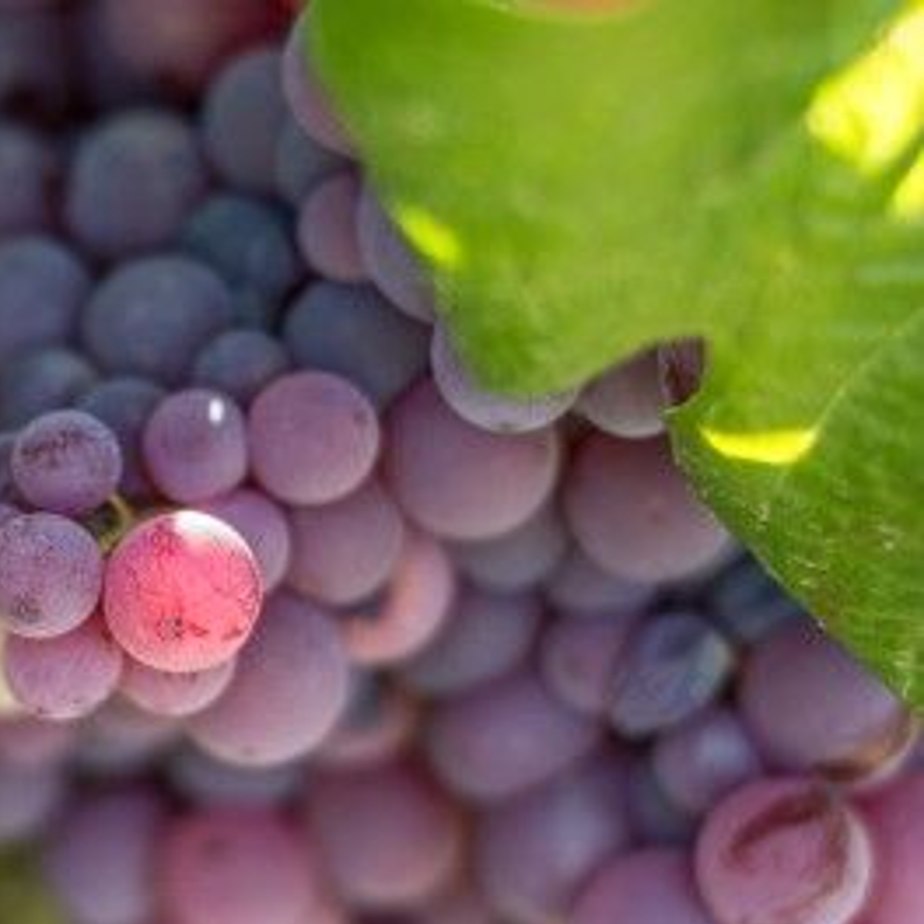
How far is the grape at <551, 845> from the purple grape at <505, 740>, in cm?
1.0 cm

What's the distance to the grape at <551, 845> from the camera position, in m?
0.308 m

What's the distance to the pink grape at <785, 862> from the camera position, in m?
0.289 m

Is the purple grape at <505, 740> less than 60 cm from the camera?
yes

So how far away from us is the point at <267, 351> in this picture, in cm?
28.2 cm

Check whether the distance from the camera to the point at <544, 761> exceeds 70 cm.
no

